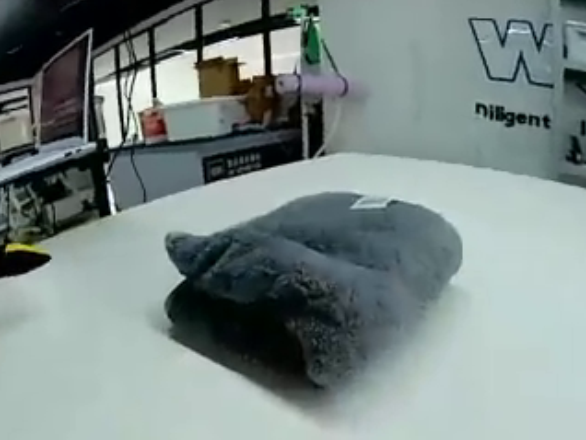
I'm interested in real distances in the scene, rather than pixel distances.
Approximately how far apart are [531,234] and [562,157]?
1850 millimetres

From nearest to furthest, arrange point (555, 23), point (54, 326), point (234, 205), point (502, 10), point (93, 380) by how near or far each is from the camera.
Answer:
point (93, 380) → point (54, 326) → point (234, 205) → point (555, 23) → point (502, 10)

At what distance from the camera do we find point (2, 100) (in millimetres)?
5141

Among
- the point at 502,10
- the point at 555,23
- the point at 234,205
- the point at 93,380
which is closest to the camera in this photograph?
the point at 93,380

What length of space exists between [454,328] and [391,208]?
109 mm

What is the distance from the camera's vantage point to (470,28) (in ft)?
7.635

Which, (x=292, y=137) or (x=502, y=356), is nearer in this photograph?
(x=502, y=356)

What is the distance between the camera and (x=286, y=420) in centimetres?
18.9

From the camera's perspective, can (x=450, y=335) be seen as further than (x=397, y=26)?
No

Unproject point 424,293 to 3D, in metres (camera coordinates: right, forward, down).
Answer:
(0.091, 0.253, 0.049)

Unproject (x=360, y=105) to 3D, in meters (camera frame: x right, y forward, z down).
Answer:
(0.488, 2.782, -0.865)

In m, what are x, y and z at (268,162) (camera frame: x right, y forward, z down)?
(-0.171, 2.666, -0.398)

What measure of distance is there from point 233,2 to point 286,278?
4.540 meters

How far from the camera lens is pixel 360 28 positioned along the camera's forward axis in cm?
261.3

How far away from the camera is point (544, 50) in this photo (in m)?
2.132

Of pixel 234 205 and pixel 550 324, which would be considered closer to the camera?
pixel 550 324

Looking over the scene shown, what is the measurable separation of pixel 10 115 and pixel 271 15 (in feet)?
16.122

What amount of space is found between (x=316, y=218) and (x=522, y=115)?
104.76 inches

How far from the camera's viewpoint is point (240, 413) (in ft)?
0.643

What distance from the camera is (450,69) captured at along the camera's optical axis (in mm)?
2439

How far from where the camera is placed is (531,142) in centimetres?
231.1

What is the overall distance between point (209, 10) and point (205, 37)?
14.15 inches

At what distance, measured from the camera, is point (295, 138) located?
2.798m
